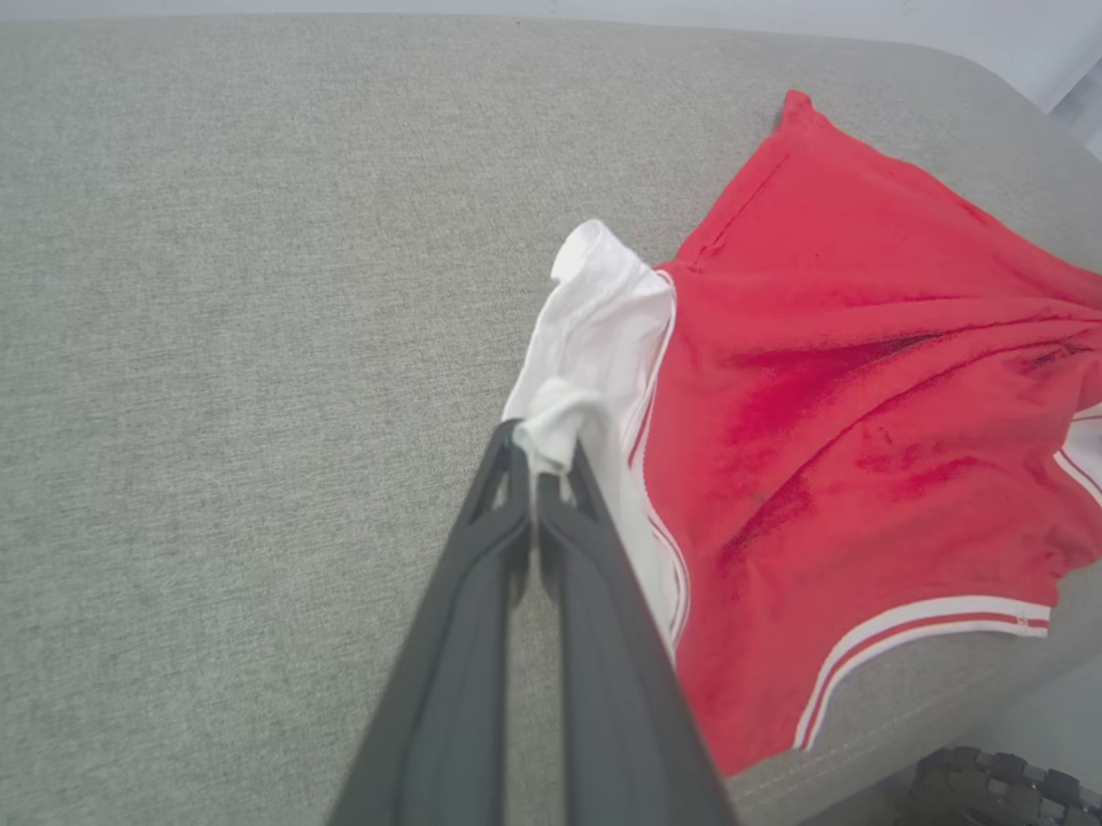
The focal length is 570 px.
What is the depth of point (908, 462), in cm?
25.3
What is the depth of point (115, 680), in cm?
16.5
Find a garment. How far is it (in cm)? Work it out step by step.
Pixel: (907, 405)
Endpoints: (690, 235), (1048, 623)
Size in the image = sqrt((1048 - 690)^2 + (623 - 235)^2) = 528 px
Actual size ≈ 24.5 cm
Distance = focal length * actual size / size in the image = 570 * 24.5 / 528 = 26.4 cm
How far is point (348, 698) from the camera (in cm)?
17.9
